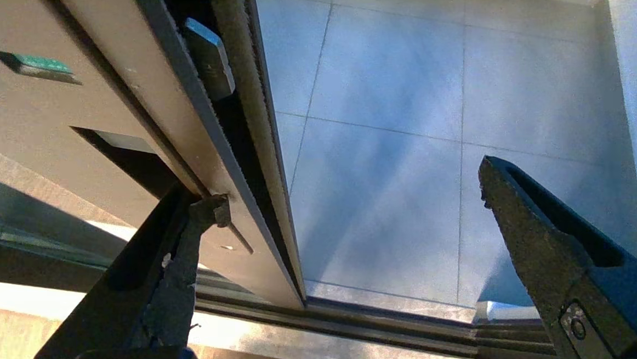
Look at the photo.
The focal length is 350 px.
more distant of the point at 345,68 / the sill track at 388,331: The point at 345,68
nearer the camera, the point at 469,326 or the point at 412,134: The point at 469,326
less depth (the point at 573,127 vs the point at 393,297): The point at 393,297
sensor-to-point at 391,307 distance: 1.2 meters
